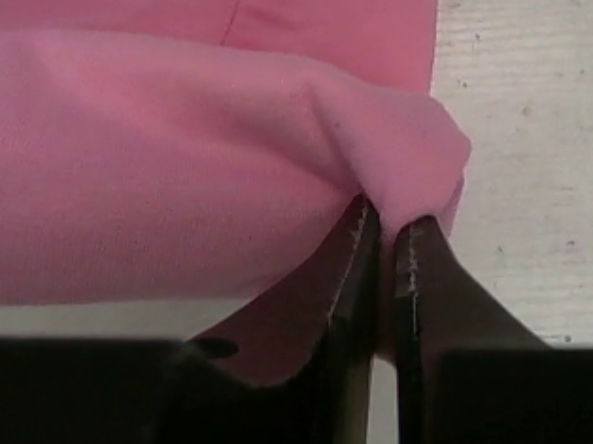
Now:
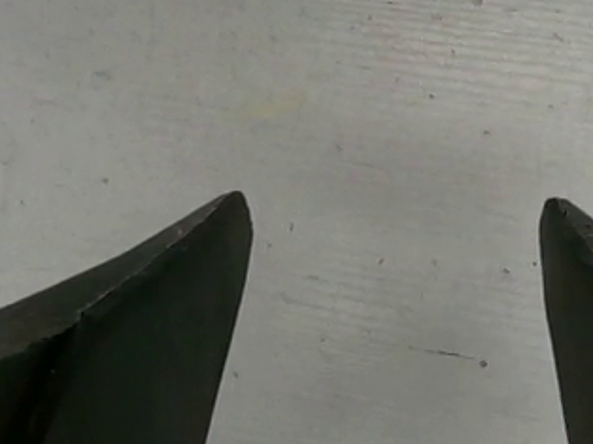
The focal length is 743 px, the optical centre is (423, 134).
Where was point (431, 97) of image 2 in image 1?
[465, 85]
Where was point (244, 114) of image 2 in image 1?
hidden
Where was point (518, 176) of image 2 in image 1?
[564, 147]
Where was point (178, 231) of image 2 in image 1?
on the gripper
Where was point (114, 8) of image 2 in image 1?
hidden
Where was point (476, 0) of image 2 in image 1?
out of view
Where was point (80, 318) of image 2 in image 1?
on the gripper
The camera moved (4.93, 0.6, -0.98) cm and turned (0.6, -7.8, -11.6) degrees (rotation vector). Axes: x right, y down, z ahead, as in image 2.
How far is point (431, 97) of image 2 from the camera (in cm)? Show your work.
In image 1: (465, 85)
Lens distortion: small
Corrected for the turn = (465, 85) rotated by (-0.6, 7.8, 11.6) degrees = (576, 112)
Parallax in x = 576 - 431 = 145 px
Pixels from centre = 576 - 423 = 153 px
Depth = (focal length · move right - pixels from centre · move ahead) / parallax = (743 · 4.93 - 153 · (-0.98)) / 145 = (3662.99 - (-149.94)) / 145 = 3812.93 / 145 = 26.3 cm
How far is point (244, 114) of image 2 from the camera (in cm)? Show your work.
In image 1: hidden, so can't triangulate
Depth by eye ≈ 26.8 cm
